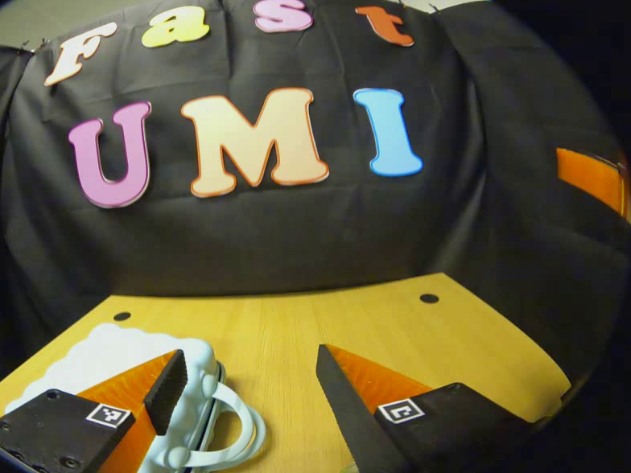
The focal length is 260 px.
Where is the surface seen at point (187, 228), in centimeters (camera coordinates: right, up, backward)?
(-31.6, 2.5, -58.0)

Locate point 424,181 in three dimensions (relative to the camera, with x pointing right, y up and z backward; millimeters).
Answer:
(311, 168, -659)

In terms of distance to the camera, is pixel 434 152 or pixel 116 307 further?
pixel 434 152

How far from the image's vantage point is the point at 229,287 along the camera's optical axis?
0.65 meters

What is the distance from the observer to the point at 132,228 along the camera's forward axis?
0.55 meters

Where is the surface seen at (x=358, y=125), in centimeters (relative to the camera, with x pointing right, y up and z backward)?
(12.6, 31.8, -60.6)

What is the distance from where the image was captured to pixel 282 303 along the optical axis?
0.60 m

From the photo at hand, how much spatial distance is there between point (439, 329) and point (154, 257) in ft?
2.36

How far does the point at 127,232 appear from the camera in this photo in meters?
0.55

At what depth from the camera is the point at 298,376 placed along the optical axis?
1.179 feet

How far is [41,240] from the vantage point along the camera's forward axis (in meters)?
0.46

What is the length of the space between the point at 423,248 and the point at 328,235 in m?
0.30

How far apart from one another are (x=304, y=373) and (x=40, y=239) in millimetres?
880

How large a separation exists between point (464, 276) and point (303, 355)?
643 mm

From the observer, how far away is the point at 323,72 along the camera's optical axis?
56.6 cm

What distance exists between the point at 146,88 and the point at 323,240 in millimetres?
659

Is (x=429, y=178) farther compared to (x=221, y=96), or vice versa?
(x=429, y=178)

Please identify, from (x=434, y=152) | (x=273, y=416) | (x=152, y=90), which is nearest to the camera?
(x=273, y=416)

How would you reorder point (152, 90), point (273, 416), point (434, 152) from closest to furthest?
point (273, 416) → point (152, 90) → point (434, 152)

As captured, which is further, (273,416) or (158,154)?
(158,154)

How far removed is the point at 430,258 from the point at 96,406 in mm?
805

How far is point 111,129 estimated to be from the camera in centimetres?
45.7

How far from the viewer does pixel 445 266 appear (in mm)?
751
